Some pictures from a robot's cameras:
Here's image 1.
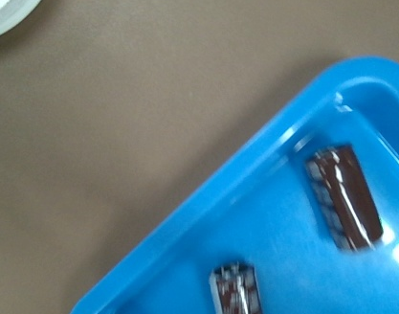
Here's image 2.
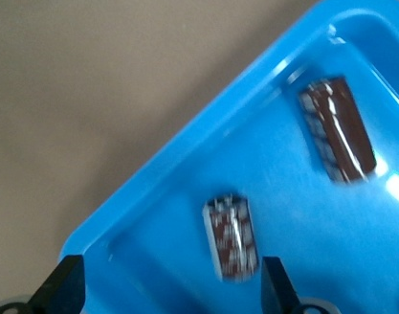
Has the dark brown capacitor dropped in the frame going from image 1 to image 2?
No.
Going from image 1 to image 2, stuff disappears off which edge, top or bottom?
Top.
